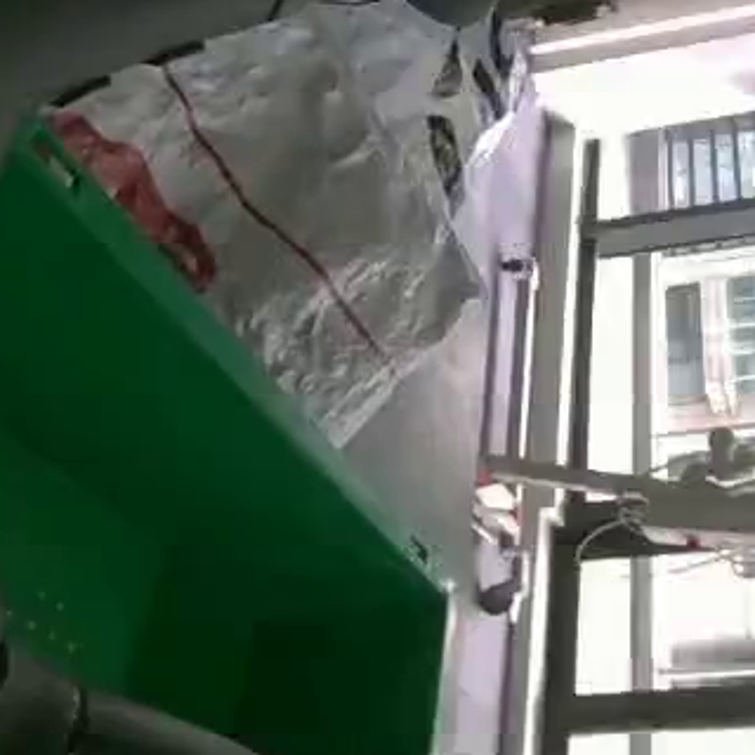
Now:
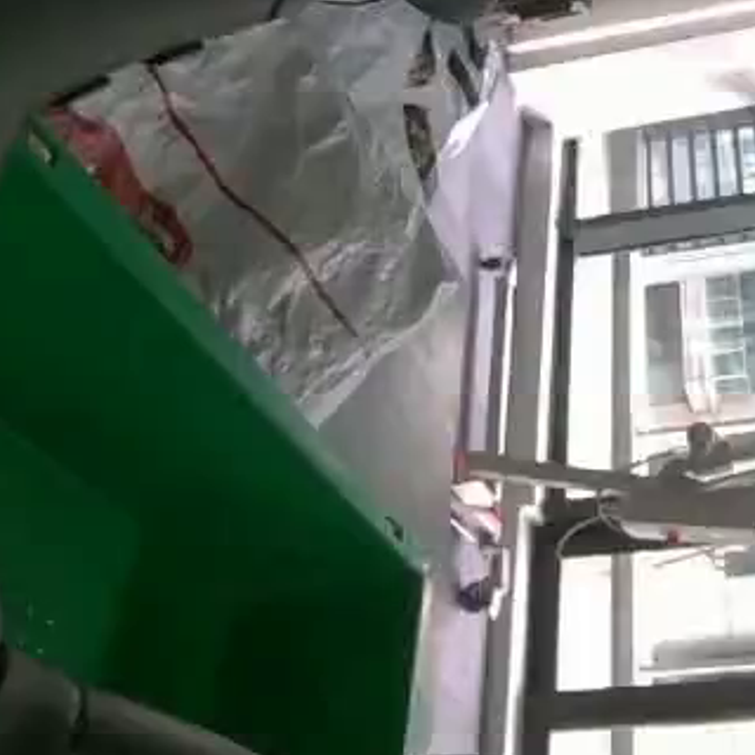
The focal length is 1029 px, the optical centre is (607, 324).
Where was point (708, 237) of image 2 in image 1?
[730, 238]
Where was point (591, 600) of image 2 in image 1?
[610, 602]
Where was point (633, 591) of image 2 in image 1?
[652, 594]
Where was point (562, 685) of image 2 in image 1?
[581, 688]
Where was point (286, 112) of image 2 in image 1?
[312, 129]
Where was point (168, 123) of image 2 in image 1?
[192, 143]
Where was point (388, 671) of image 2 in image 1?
[411, 695]
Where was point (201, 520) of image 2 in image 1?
[224, 542]
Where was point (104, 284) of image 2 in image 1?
[127, 310]
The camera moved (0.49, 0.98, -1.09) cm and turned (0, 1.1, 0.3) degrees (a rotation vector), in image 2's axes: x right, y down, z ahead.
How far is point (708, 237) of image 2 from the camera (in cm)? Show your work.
Match in image 1: (730, 238)
Lens distortion: small
Corrected for the turn = (730, 238) rotated by (0, -1.1, -0.3) degrees = (710, 238)
Disparity in x = 710 - 708 = 2 px, too small to triangulate
Depth by eye: about 423.5 cm
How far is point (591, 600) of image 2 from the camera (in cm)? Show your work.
Match in image 1: (610, 602)
Lens distortion: small
Corrected for the turn = (610, 602) rotated by (0, -1.1, -0.3) degrees = (592, 602)
Disparity in y = 602 - 600 = 2 px, too small to triangulate
Depth by eye: about 376.6 cm
